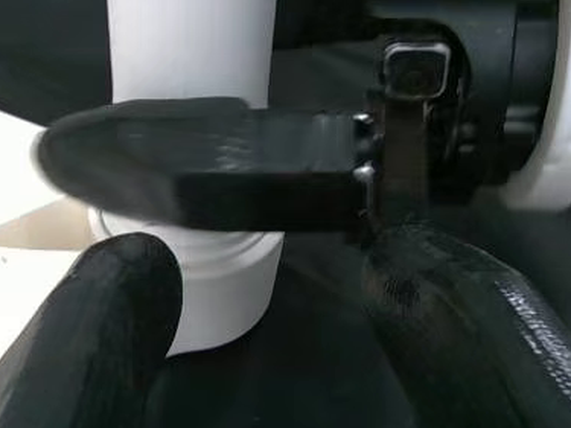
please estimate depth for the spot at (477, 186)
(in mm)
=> Roughly 131mm.
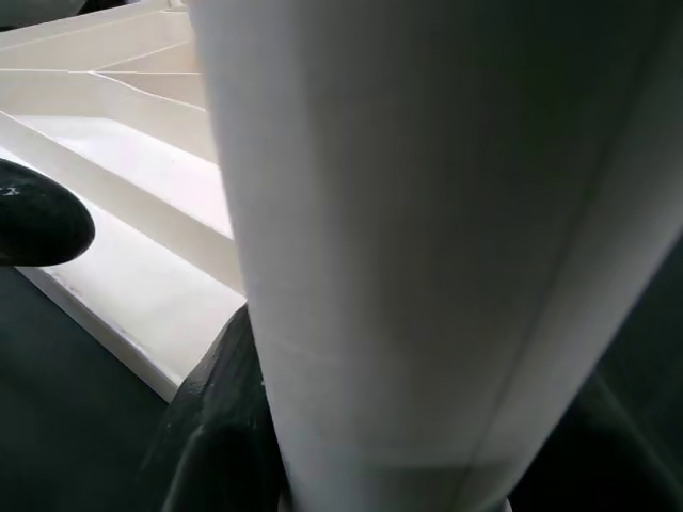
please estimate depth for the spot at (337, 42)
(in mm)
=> Roughly 41mm.
